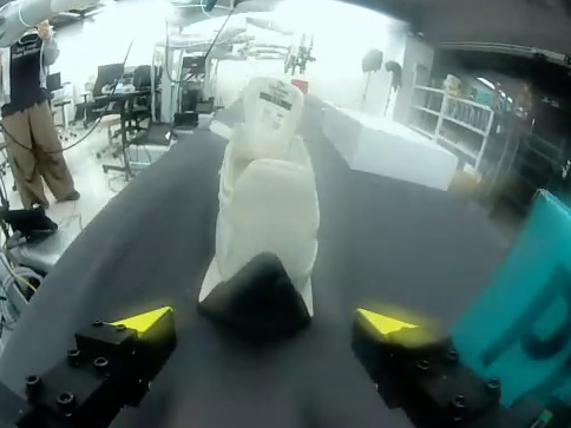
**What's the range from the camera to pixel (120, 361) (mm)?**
about 53 mm

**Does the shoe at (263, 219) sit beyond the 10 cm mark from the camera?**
yes

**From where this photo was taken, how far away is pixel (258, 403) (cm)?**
about 12.4 cm

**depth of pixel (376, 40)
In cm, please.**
about 380.3 cm

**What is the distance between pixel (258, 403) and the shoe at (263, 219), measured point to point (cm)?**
about 11.9 cm

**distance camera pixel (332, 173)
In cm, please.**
about 48.3 cm

